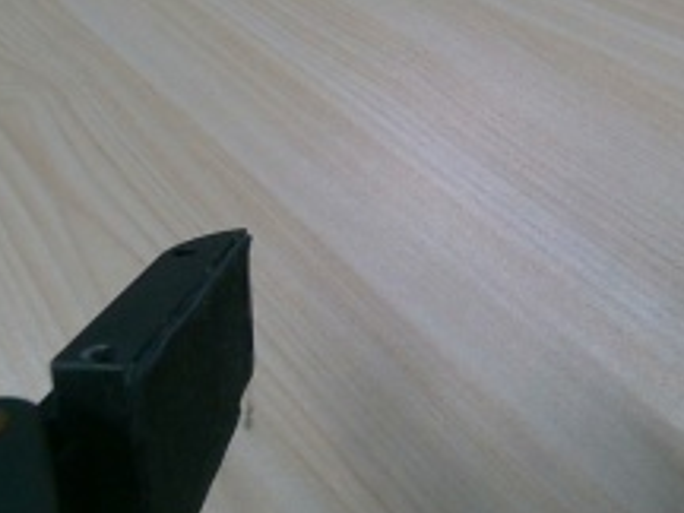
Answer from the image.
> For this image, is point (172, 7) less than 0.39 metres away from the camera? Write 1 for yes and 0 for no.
1
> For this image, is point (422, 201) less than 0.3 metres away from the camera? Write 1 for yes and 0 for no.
1
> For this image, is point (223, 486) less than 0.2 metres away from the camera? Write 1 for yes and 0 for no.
1
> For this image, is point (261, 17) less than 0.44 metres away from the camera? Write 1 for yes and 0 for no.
1
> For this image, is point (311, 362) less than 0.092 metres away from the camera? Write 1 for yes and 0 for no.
0
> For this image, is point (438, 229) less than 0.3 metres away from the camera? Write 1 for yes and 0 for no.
1
